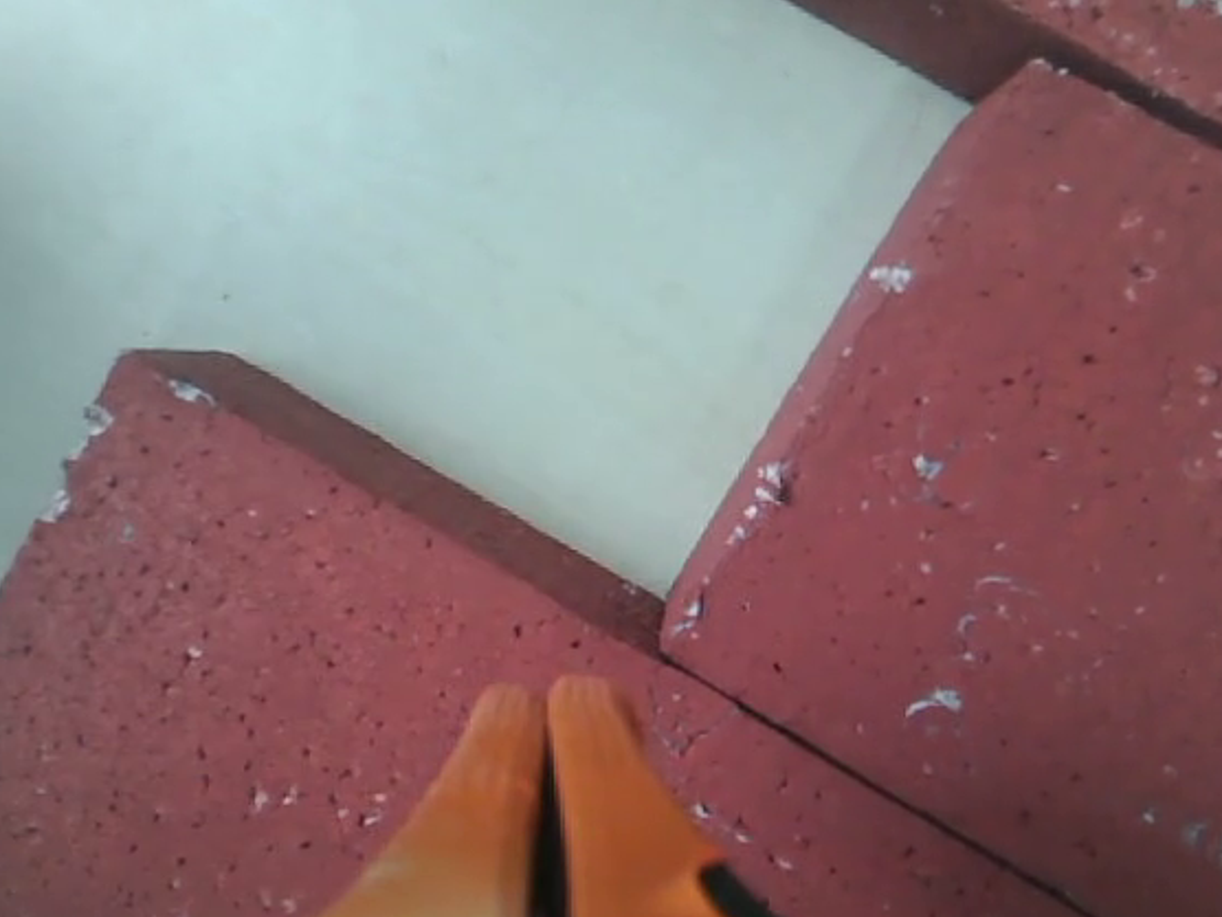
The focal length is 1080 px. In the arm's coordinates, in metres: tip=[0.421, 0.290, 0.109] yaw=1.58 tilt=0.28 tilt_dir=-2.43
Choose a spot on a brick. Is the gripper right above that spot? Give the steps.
Brick: at (979, 566)
Going straight down, the gripper lands at: (647, 543)
Offset right in the picture ≈ 0.060 m
Offset up in the picture ≈ 0.008 m, ignoring height (the point only appears below the landing spot because of the viewpoint)
Picture right, in the arm's axes = (cos(yaw), sin(yaw)) = (cos(1.58), sin(1.58)) = (-0.009, 1.000)
Picture up, in the arm's axes = (-sin(yaw), cos(yaw)) = (-1.000, -0.009)
Move = offset right × picture right + offset up × picture up = 0.060 × (-0.009, 1.000) + 0.008 × (-1.000, -0.009) = (-0.009, 0.060) m
Goal = tip + move = (0.421, 0.290) + (-0.009, 0.060) = (0.412, 0.350) m
Length of the move = √((-0.009)² + 0.060²) = 0.061 m
Lined up (within 0.02 m)? 0.061 ≥ 0.02, so no
